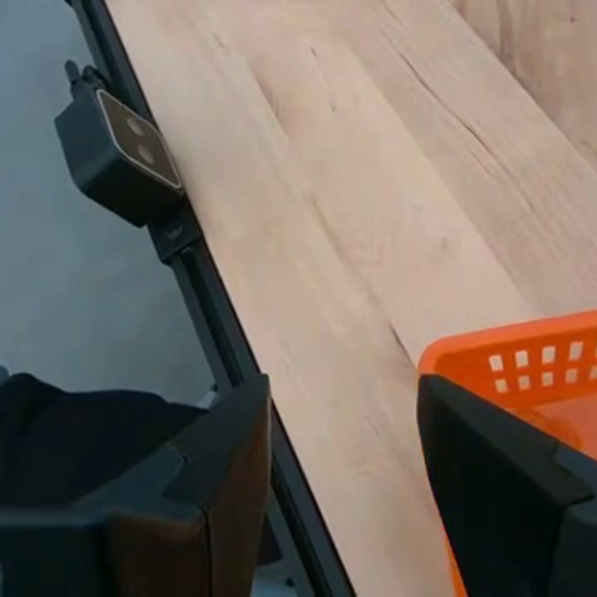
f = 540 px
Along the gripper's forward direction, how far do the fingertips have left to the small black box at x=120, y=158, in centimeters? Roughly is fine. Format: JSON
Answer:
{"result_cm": 13}
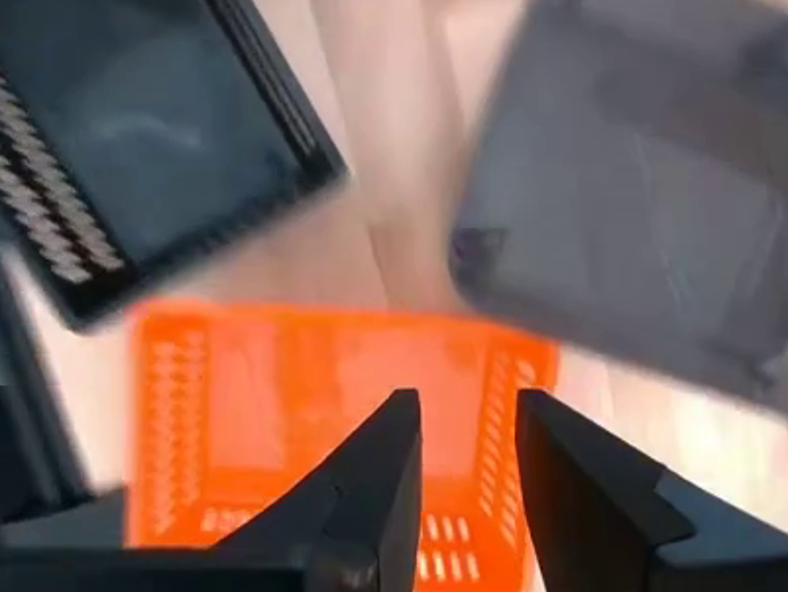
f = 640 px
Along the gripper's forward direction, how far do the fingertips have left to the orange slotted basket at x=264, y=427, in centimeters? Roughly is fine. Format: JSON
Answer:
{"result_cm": 15}
